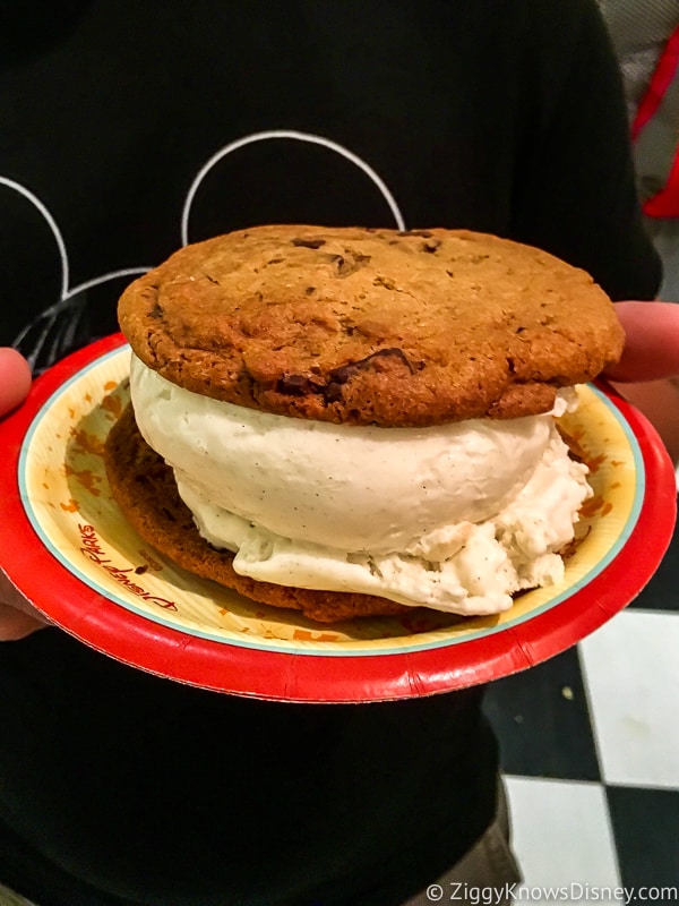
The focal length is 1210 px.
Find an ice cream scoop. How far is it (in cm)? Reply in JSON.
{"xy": [371, 498], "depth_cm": 26.3}
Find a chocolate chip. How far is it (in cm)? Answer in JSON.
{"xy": [366, 362], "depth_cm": 26.0}
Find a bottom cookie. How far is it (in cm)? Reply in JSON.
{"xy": [187, 545], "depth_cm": 28.9}
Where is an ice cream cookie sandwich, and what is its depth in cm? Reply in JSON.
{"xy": [360, 416], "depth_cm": 25.7}
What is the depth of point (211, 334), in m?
0.270
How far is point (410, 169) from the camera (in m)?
0.381
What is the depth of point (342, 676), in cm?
24.9
